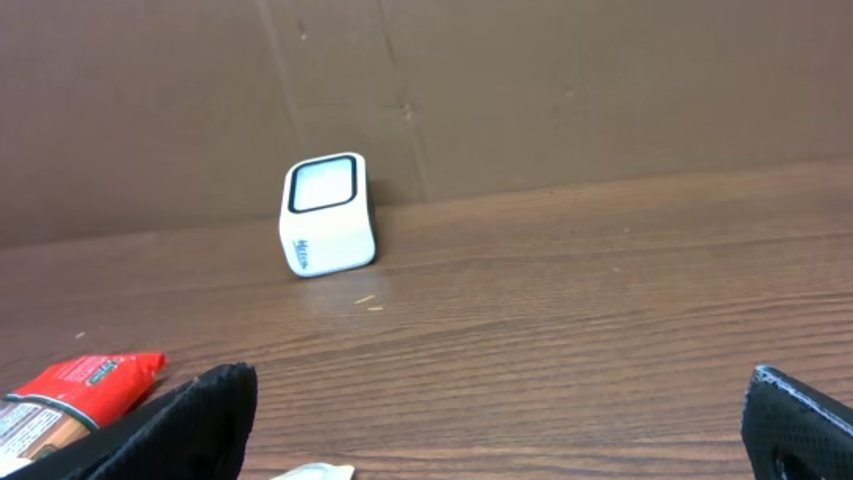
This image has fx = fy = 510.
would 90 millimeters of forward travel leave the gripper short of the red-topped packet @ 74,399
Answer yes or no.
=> Yes.
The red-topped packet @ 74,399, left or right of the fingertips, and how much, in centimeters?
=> Left 29.4 centimeters.
